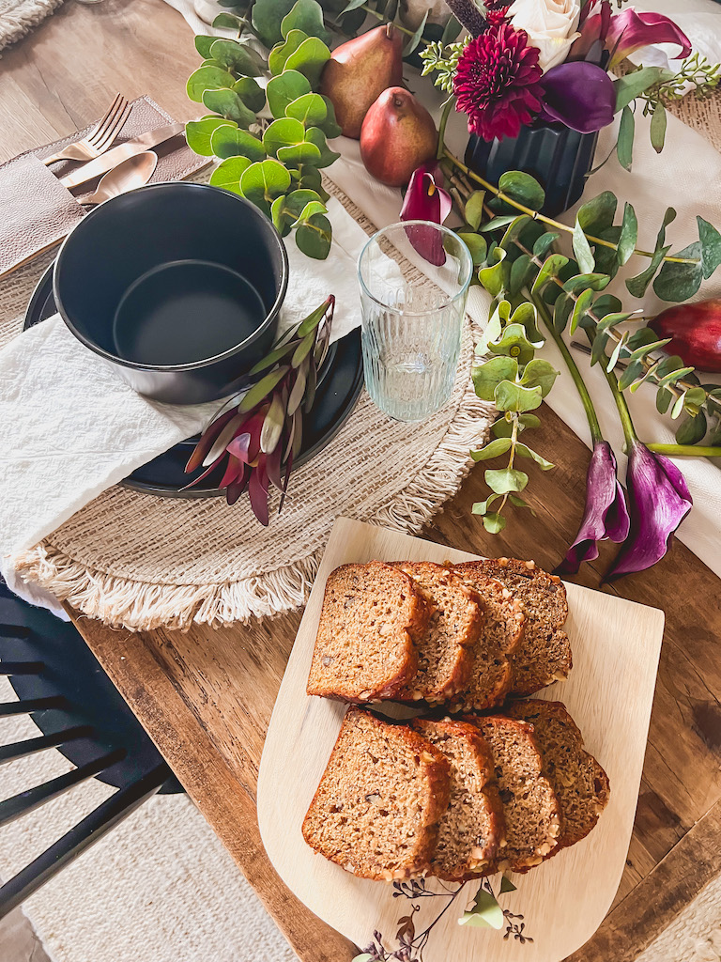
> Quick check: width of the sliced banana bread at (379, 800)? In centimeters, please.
Around 9.2 cm
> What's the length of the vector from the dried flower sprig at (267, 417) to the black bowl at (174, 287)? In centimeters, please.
Around 13.0 cm
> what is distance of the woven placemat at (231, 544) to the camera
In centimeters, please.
Around 67.7 cm
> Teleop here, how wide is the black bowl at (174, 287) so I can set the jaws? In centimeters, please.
Around 15.0 cm
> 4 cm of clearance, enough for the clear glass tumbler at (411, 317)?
Nope
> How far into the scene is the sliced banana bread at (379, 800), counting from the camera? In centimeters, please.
Around 60.3 cm
